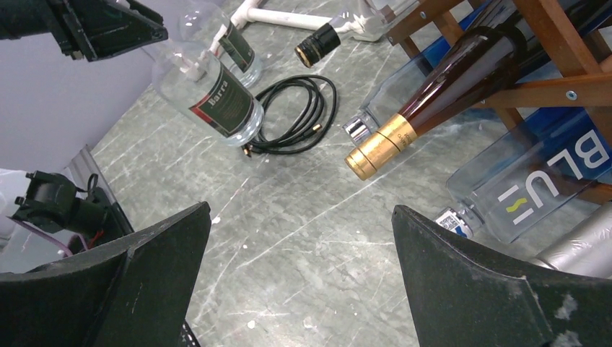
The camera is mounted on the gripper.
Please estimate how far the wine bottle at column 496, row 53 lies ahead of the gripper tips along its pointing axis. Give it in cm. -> 15.0 centimeters.
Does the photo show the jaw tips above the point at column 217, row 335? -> Yes.
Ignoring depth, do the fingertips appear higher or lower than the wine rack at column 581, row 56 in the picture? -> Lower.
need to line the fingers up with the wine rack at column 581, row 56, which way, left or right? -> Right.
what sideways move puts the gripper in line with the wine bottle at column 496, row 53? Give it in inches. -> Right: 6.0 inches.
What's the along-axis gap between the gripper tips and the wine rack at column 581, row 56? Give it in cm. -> 10.6 centimeters.
